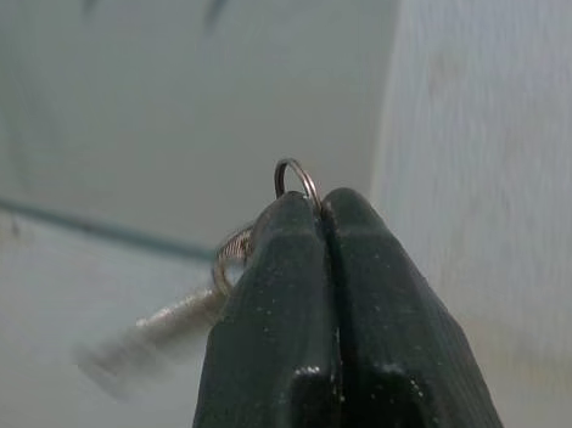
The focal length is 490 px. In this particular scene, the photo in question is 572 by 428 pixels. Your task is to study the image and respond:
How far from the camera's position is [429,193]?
0.199 m

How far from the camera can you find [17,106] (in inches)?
9.67

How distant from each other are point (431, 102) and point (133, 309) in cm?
18.6

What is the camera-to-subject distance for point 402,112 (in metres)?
0.191

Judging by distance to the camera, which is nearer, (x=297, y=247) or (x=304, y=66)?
(x=297, y=247)

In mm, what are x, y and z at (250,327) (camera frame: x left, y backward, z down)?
(5, -62, 14)

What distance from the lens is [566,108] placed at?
0.572ft

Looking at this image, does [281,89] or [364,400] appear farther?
[281,89]

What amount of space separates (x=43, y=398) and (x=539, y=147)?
0.321 m

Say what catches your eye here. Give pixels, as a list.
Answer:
- small key ring (298,175)
- silver key (146,336)

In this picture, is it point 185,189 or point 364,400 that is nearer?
point 364,400

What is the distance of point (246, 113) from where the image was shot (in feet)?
0.682

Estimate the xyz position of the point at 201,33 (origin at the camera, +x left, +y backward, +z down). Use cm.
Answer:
(3.6, -20.2, -7.6)

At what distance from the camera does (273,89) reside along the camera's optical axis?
0.660 feet

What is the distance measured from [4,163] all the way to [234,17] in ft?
0.517

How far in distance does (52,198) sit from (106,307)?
0.066 meters

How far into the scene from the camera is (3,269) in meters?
0.293

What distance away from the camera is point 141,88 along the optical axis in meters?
0.219
